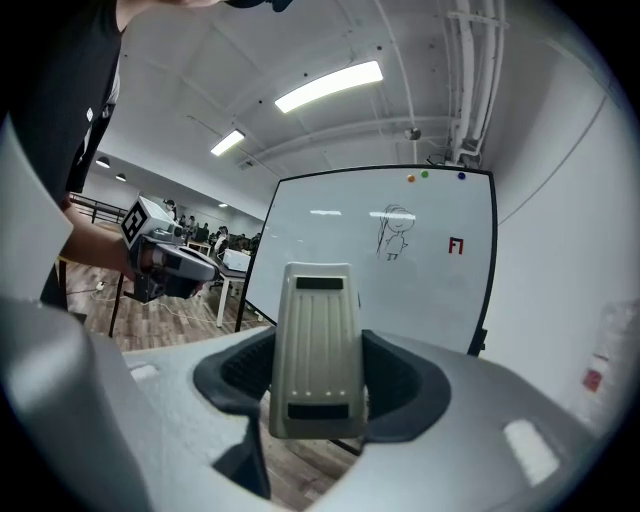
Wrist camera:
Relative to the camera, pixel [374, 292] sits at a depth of 53.3 centimetres.
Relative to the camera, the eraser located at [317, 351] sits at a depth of 7.7 centimetres.
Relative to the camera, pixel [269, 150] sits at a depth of 315.0 centimetres.
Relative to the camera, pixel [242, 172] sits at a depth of 405.8 centimetres.
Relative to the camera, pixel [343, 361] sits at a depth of 7.5 centimetres.
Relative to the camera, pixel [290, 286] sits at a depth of 9.6 centimetres.
